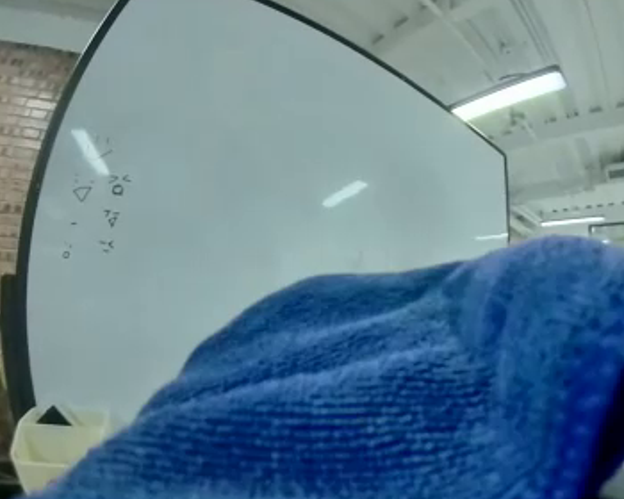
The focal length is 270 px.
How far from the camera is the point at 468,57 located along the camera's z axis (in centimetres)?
148.0

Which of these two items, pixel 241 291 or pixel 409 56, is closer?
pixel 241 291

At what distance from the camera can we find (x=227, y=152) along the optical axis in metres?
0.434

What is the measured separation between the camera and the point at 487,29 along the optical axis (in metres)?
1.216

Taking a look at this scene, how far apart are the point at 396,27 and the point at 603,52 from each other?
1432 millimetres

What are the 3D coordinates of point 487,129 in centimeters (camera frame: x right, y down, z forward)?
(159.2, -124.9, 215.6)

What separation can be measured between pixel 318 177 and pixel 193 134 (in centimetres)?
21.1

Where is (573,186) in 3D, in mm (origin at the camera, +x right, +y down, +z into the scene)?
(3163, -940, 2320)

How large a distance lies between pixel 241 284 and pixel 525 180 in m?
3.835

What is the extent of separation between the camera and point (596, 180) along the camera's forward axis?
6.657 ft

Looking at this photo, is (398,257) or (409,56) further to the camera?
(409,56)

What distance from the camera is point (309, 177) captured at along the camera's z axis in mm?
490

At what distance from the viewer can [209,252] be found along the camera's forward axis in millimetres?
403

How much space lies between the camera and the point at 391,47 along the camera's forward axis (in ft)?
4.846

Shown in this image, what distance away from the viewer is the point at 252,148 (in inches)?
17.79

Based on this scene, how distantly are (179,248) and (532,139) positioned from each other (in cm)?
289.5

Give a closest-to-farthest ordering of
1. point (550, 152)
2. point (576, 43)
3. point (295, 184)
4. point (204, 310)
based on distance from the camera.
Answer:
point (204, 310) < point (295, 184) < point (576, 43) < point (550, 152)
